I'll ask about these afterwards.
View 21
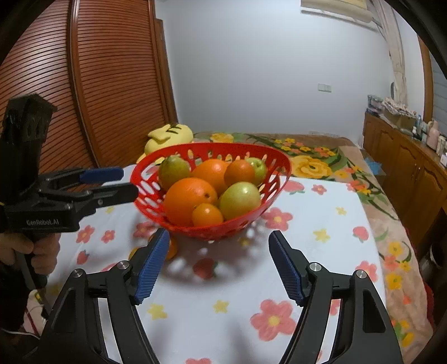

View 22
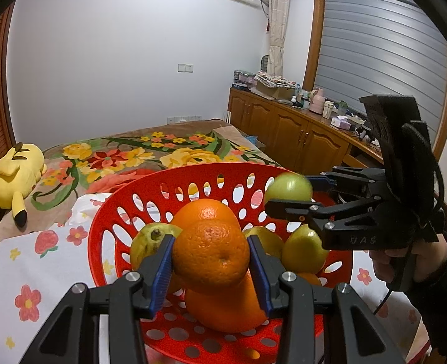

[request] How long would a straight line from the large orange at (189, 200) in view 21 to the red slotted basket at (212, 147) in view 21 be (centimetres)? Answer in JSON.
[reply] {"answer_cm": 17.1}
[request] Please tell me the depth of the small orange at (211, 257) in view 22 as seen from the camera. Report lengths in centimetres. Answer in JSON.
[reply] {"answer_cm": 8.9}
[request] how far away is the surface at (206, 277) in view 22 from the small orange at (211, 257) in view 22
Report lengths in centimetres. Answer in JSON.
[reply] {"answer_cm": 1.0}
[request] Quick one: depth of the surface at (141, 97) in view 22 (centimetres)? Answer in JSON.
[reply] {"answer_cm": 165.5}
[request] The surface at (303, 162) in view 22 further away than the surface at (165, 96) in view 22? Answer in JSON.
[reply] {"answer": false}
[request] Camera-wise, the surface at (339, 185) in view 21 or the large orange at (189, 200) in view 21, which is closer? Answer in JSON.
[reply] {"answer": "large orange at (189, 200) in view 21"}
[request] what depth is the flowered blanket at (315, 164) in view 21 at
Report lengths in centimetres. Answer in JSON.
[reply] {"answer_cm": 91.3}
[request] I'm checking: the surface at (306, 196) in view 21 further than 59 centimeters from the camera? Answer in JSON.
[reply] {"answer": false}
